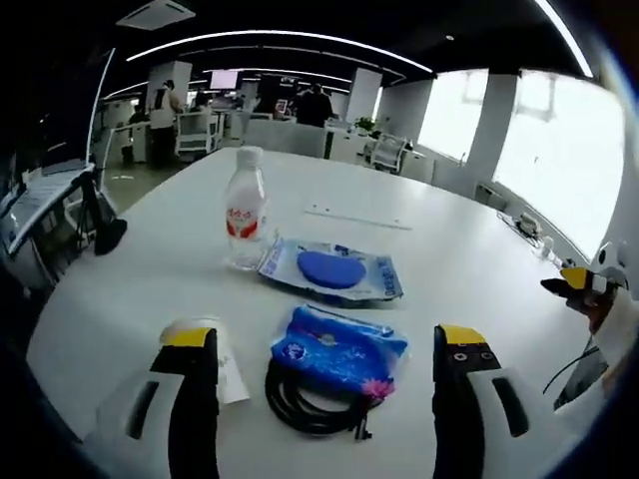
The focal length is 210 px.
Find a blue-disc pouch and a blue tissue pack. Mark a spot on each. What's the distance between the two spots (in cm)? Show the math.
Blue-disc pouch: pixel (332, 270), depth ≈ 32.1 cm
Blue tissue pack: pixel (339, 353), depth ≈ 19.1 cm
Gap in the image plane ≈ 6.7 cm
Depth gap = 32.1 - 19.1 = 13.0 cm
Distance = √(gap in the image plane² + depth gap²) = √(6.7² + 13.0²) = 14.6 cm
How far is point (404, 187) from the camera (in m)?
0.898
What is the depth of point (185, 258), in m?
0.283
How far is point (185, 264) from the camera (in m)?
0.274
